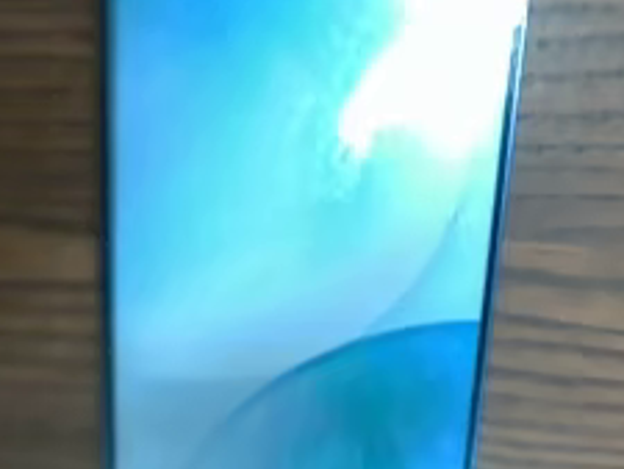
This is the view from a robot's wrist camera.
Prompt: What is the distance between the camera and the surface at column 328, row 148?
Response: about 6.7in

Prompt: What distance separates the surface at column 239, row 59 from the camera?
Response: about 6.5in

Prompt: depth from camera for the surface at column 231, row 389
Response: about 7.1in

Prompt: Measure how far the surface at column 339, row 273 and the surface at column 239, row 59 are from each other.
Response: about 1.7in

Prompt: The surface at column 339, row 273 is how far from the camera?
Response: about 6.9in

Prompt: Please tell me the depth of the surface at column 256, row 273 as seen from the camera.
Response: about 6.9in

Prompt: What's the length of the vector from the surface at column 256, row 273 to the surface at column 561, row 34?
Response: about 3.0in

